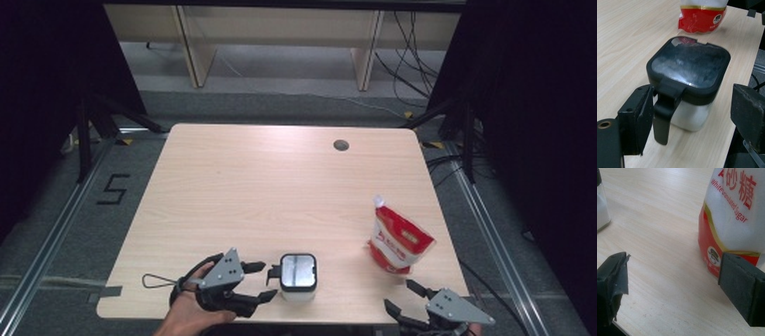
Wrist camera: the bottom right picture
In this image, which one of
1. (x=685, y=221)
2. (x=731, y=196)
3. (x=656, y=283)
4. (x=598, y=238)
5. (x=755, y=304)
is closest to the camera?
(x=755, y=304)

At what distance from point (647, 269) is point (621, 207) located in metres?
0.16

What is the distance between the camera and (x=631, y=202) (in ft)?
0.99

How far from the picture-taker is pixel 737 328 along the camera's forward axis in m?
0.15

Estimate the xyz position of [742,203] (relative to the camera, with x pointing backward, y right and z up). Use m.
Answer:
(-0.126, 0.046, 0.037)

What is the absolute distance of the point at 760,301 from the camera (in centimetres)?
7.6

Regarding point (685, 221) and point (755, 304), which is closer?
point (755, 304)

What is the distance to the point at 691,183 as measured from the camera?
37.4 cm

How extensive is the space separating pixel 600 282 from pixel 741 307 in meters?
0.07

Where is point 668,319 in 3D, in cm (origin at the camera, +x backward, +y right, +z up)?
(-15.2, -1.2, -6.6)

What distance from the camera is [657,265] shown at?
19.8cm

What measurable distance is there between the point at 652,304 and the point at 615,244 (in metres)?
0.11

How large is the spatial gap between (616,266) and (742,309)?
68 mm

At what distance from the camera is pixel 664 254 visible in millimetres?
213

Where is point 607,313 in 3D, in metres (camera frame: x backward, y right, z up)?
(-0.064, -0.032, -0.027)

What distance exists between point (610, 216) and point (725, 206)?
7.80 inches

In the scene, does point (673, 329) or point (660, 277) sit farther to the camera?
point (660, 277)

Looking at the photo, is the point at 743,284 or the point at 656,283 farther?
the point at 656,283

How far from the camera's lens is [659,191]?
0.34 m

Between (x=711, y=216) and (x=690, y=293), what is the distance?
0.279 feet

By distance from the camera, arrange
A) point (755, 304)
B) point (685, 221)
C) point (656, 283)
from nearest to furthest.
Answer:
point (755, 304)
point (656, 283)
point (685, 221)

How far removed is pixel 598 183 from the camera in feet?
0.62

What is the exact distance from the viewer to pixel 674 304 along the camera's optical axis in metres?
0.16
